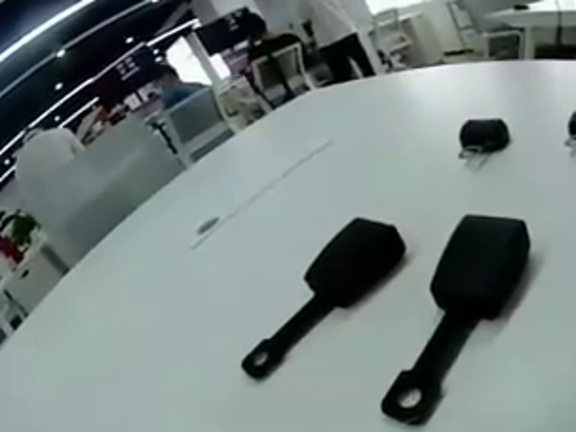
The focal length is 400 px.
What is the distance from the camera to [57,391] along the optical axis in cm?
44.5

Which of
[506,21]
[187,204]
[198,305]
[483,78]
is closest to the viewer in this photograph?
[198,305]

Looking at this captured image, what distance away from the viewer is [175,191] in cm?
97.7

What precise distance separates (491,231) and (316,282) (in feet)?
0.44

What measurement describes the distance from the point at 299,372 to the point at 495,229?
0.16 meters

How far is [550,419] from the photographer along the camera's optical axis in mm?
144

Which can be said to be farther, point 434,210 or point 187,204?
point 187,204

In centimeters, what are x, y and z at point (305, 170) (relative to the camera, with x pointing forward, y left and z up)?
(60.4, -2.4, 6.9)

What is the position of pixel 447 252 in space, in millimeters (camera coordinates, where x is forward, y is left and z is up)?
(251, -104, -20)

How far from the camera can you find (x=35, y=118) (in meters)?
4.90

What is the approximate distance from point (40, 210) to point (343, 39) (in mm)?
2822

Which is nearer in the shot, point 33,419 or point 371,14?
point 33,419

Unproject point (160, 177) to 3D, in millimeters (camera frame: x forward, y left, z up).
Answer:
(1181, 379, 130)

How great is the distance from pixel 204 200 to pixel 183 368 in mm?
452

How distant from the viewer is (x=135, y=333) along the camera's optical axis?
44.1cm

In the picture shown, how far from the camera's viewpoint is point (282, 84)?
10.277 feet

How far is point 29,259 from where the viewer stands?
7.728ft

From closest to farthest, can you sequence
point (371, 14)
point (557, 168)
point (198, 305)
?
point (557, 168) < point (198, 305) < point (371, 14)

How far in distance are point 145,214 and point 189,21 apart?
18.740 ft

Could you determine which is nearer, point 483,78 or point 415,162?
point 415,162

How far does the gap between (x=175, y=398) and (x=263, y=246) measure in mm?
198

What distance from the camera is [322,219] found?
43.1 centimetres

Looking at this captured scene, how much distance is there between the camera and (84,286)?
2.497 ft
